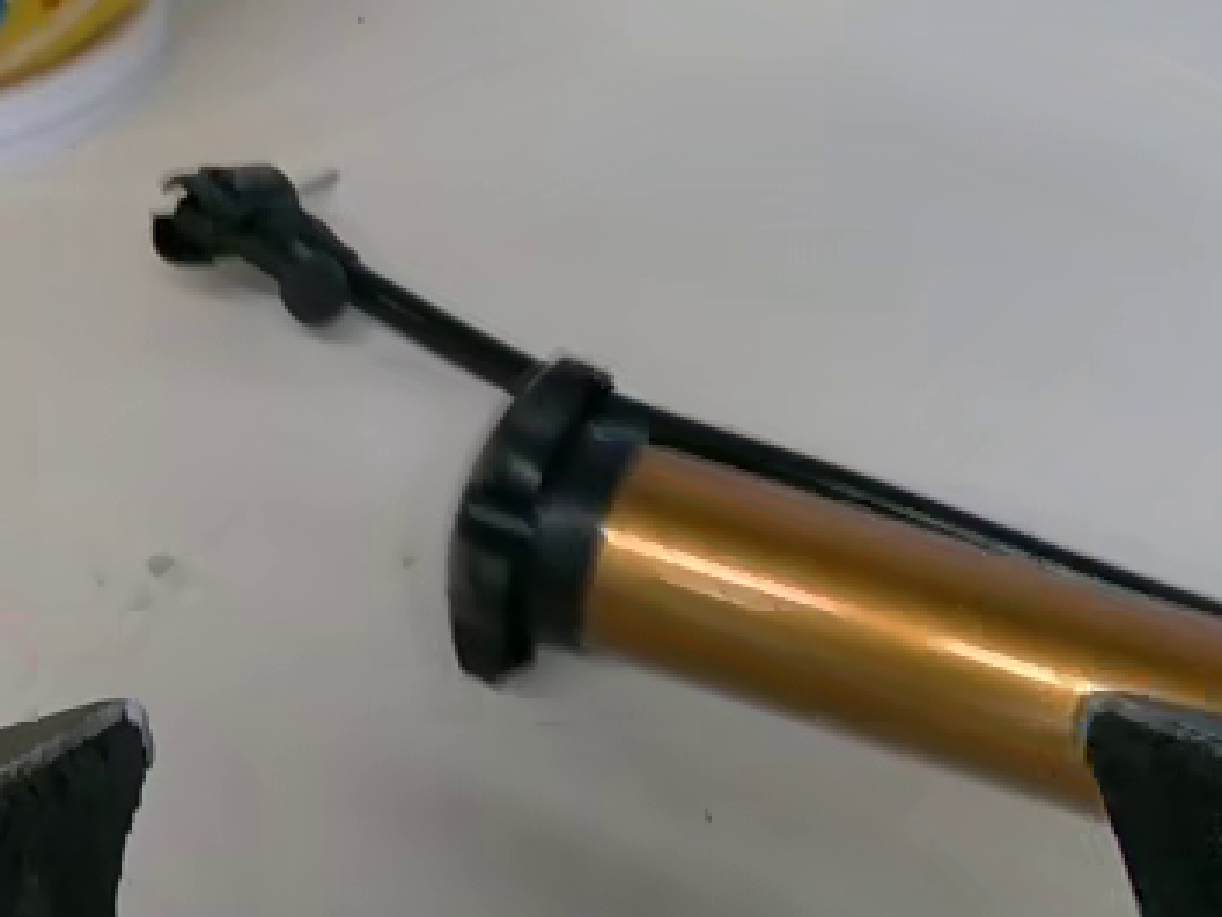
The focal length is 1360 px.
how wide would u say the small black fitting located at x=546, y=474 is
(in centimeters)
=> 1.9 cm or so.
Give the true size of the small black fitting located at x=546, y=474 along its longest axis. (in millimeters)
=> About 47 mm.
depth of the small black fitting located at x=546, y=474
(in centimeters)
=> Estimated at 18.5 cm.
